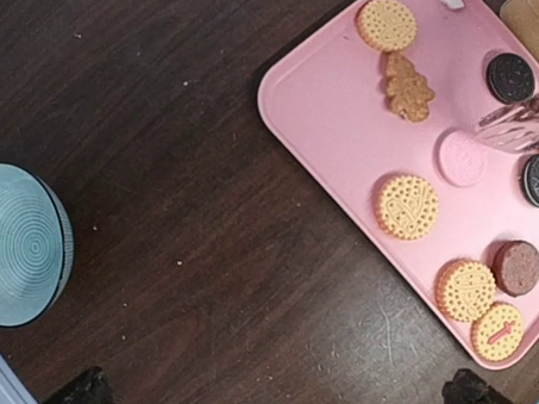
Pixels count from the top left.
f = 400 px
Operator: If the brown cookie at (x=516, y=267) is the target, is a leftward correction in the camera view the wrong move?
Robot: Yes.
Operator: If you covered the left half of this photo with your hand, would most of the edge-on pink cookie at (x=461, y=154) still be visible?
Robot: Yes.
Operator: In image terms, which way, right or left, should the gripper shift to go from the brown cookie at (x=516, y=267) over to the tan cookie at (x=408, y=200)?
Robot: Left.
